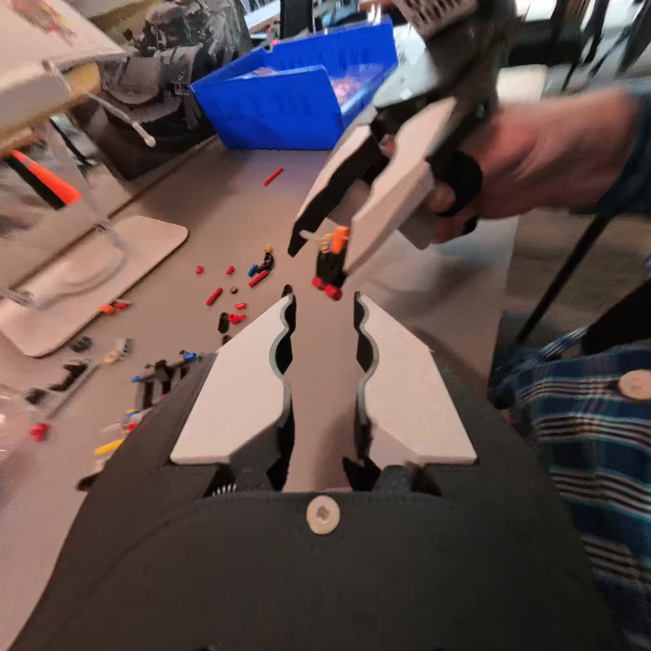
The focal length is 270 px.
**From the point at column 433, row 217, how far is the assembly at column 331, row 260?
Options: 7.3 cm | 24.0 cm | 4.0 cm | 13.2 cm**
7.3 cm

**Based on this photo, what's the distance between the plaid shirt at column 581, row 440 and the point at column 500, row 265?
Options: 7.8 cm | 17.4 cm | 11.7 cm | 26.1 cm**
17.4 cm

**The assembly at column 331, row 260 is how far from the camera?
Options: 30.0 cm | 15.1 cm**
15.1 cm

**Which of the plaid shirt at column 581, row 440 and the point at column 326, row 280 is at the front, depth-wise?
Options: the plaid shirt at column 581, row 440 | the point at column 326, row 280**
the plaid shirt at column 581, row 440

**What's the depth to the point at column 500, row 265?
Options: 23.6 cm | 71.1 cm | 41.0 cm**
23.6 cm

